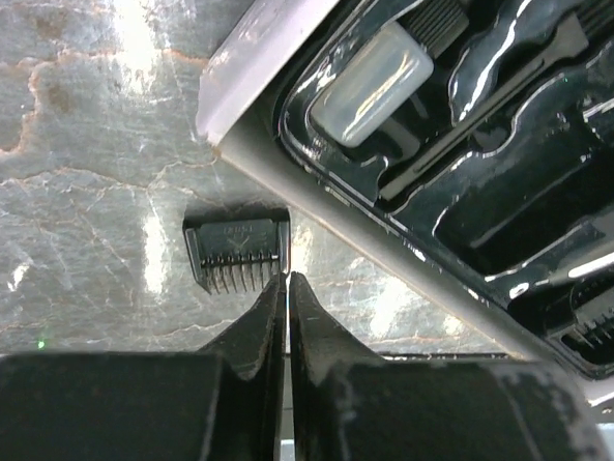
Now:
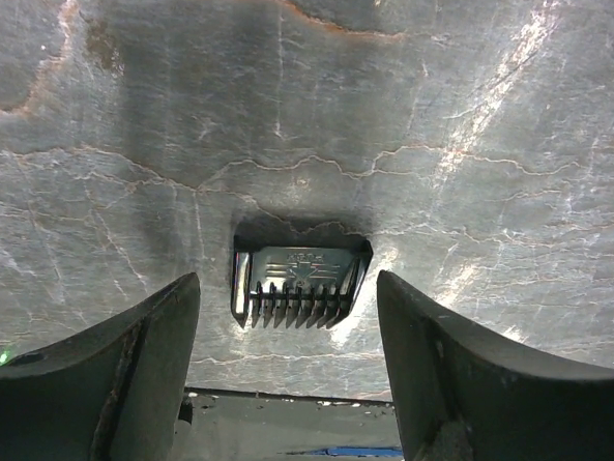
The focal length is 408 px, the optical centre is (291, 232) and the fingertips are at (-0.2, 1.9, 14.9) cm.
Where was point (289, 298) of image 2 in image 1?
[232, 264]
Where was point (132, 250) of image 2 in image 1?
[112, 240]
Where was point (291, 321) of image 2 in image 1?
[246, 285]
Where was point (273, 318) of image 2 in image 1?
[232, 284]
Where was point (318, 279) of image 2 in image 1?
[252, 245]
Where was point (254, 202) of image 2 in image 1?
[191, 192]
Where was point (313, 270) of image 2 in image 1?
[246, 239]
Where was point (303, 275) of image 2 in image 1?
[239, 243]
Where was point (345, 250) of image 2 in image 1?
[267, 220]
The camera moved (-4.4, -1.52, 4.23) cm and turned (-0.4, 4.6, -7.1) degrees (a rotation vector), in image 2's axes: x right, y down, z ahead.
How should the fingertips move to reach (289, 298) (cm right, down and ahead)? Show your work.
Same point in image 1: (232, 264)
Lens distortion: small
With the camera's turn undone = (232, 264) rotated by (0.4, -4.6, 7.1) degrees = (195, 252)
Disparity in x = 195 - 289 = -94 px
Pixels from centre = 195 - 291 = -96 px
Depth = (focal length * move right - pixels from centre * move ahead) / disparity = (408 * (-4.4) - (-96) * 4.23) / (-94) = (-1795.2 - (-406.08)) / (-94) = -1389.12 / (-94) = 14.8 cm
Right of the camera = (x - centre x) * depth / focal length = (289 - 291) * 14.8 / 408 = -0.1 cm
Down from the camera = (y - centre y) * depth / focal length = (298 - 232) * 14.8 / 408 = 2.4 cm
Offset = (right, down, depth) - fingertips = (-0.1, 2.4, 14.8) - (-0.2, 1.9, 14.9) = (0.1, 0.5, -0.1) cm
Between the fingers? yes
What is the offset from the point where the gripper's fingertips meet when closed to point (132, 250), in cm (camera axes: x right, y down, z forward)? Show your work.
Same point in image 1: (112, 240)
Lens distortion: small
With the camera's turn undone = (112, 240) rotated by (0.4, -4.6, 7.1) degrees = (72, 212)
Disparity in x = 72 - 132 = -60 px
Pixels from centre = 72 - 291 = -219 px
Depth = (focal length * move right - pixels from centre * move ahead) / disparity = (408 * (-4.4) - (-219) * 4.23) / (-60) = (-1795.2 - (-926.37)) / (-60) = -868.83 / (-60) = 14.5 cm
Right of the camera = (x - centre x) * depth / focal length = (132 - 291) * 14.5 / 408 = -5.7 cm
Down from the camera = (y - centre y) * depth / focal length = (250 - 232) * 14.5 / 408 = 0.6 cm
Offset = (right, down, depth) - fingertips = (-5.7, 0.6, 14.5) - (-0.2, 1.9, 14.9) = (-5.5, -1.3, -0.4) cm
Between the fingers? no
